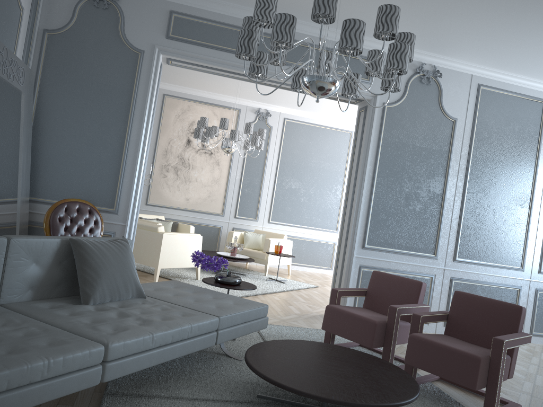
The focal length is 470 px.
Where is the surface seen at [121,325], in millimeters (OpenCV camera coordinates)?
(-669, 580, 2091)

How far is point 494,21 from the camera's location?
149 inches

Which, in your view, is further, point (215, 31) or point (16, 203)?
point (215, 31)

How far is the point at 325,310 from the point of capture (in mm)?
3416

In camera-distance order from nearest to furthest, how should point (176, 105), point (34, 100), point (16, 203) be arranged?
point (16, 203) < point (34, 100) < point (176, 105)

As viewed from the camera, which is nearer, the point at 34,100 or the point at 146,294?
the point at 146,294

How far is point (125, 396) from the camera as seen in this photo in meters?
2.21

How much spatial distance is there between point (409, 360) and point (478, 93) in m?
3.11

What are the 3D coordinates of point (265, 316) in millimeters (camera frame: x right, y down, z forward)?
(-40, 788, 3052)

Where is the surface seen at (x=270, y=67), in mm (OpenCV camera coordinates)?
(-12, -1180, 4342)

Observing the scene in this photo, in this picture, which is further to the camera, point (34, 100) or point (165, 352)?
point (34, 100)

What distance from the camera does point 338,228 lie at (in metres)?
8.36

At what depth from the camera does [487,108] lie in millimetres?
4851

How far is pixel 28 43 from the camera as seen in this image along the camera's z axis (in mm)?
3731

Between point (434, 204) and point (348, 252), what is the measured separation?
1016mm

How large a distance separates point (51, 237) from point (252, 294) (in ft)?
10.2

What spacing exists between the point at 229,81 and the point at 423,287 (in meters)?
4.52

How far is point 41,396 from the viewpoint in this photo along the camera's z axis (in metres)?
1.58

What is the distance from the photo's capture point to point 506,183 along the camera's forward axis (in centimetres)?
490

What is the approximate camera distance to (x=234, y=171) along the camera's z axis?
313 inches

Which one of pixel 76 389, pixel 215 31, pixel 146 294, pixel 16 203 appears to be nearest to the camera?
pixel 76 389

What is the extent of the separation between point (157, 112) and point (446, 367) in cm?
620

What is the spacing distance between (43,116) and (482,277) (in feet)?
14.6
